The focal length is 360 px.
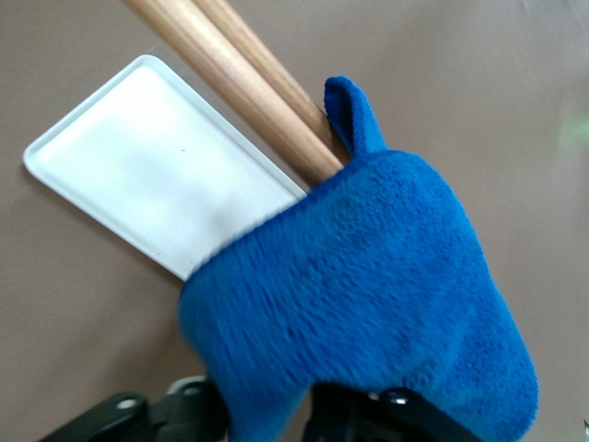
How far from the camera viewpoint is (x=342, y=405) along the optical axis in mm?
105

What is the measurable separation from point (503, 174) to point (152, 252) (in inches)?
18.30

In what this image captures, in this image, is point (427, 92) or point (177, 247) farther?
point (427, 92)

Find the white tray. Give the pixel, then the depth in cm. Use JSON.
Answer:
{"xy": [147, 175], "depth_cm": 21.7}

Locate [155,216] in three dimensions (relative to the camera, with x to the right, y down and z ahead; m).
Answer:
(-0.085, -0.005, 0.214)

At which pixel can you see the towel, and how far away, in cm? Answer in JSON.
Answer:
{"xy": [368, 295], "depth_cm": 10.1}

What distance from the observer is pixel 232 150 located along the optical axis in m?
0.252

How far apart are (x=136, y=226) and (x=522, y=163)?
1.765 feet

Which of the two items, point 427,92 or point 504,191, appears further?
point 504,191

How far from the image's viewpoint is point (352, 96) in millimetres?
134

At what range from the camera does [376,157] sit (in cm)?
10.9

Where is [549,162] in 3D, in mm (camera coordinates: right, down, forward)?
(414, -102, 580)

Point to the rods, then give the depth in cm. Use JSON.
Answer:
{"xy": [248, 87], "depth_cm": 11.2}

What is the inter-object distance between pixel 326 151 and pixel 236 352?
0.237ft

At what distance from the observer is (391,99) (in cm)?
37.5

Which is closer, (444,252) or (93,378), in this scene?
(444,252)

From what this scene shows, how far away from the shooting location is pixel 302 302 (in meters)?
0.096

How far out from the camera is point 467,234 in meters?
0.119

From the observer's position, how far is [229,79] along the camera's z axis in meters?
0.109

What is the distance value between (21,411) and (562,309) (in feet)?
1.996
